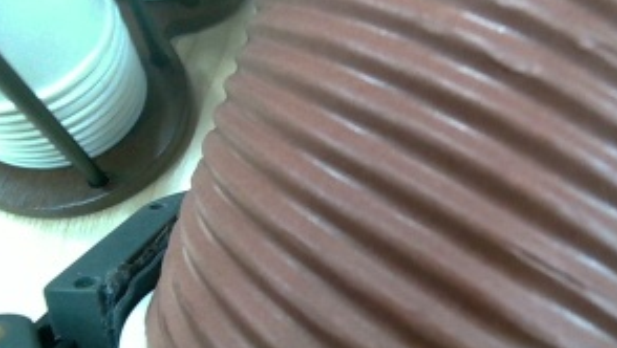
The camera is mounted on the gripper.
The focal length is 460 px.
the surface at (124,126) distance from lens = 8.1 in
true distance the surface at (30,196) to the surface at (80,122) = 1.6 in
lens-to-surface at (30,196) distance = 7.8 in
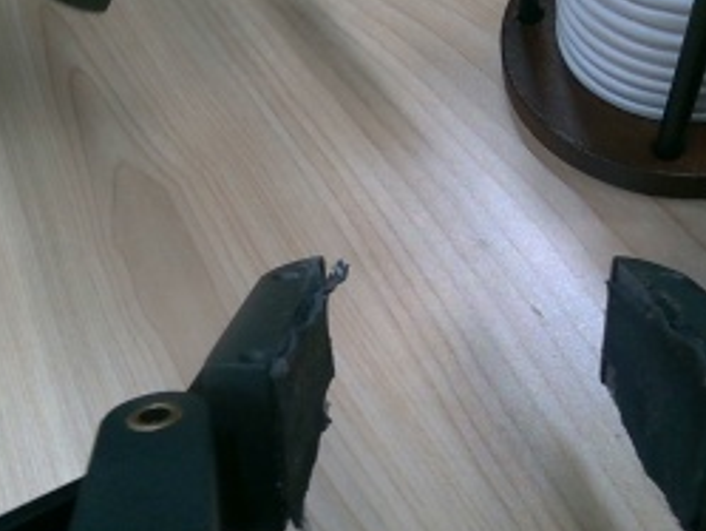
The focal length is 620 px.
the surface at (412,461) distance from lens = 5.8 in
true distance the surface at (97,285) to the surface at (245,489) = 5.6 in
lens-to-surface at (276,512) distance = 3.0 in
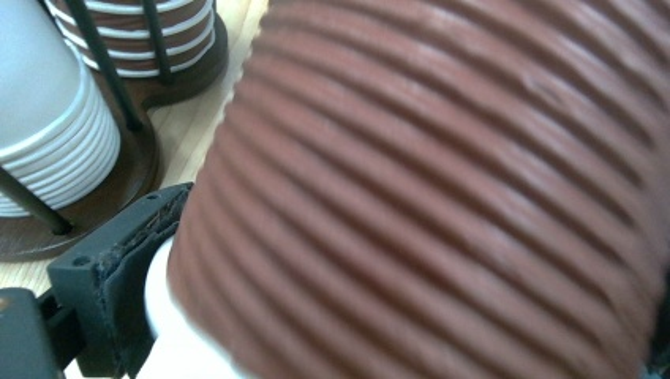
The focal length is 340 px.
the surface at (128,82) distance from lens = 7.9 in
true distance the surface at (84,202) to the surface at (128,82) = 3.1 in
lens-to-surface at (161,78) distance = 8.0 in
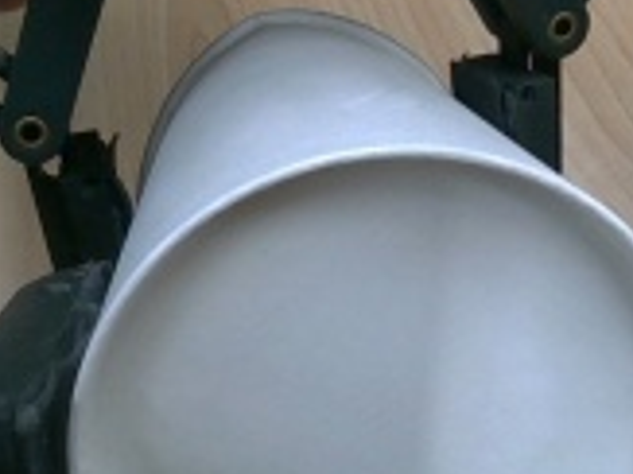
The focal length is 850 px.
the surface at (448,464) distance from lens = 3.0 in
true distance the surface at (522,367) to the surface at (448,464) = 0.4 in
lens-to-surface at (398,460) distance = 2.9 in
